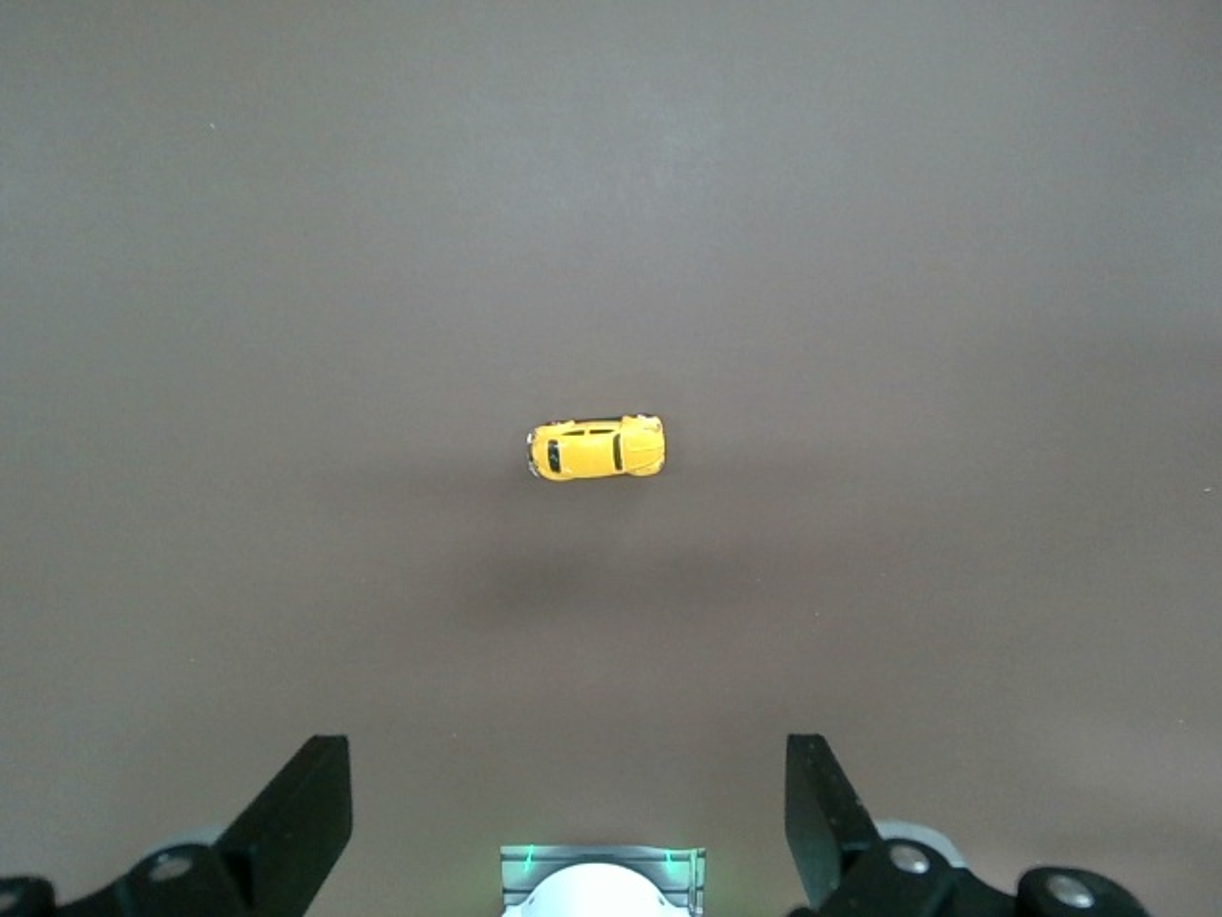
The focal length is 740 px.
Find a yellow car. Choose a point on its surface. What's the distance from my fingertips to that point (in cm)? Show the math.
Where the fingertips would meet: pixel (570, 746), depth ≈ 16.4 cm
Yellow car: pixel (566, 449), depth ≈ 57.7 cm
Ahead = object depth - fingertip depth = 57.7 - 16.4 = 41.3 cm
Right of the fingertips ≈ -2.9 cm
Down from the fingertips ≈ -7.5 cm
Straight-line distance = √(ahead² + right² + down²) = √(41.3² + (-2.9)² + (-7.5)²) = 42.1 cm
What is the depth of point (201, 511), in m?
0.621
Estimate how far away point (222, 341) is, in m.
0.587
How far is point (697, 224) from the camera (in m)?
0.567
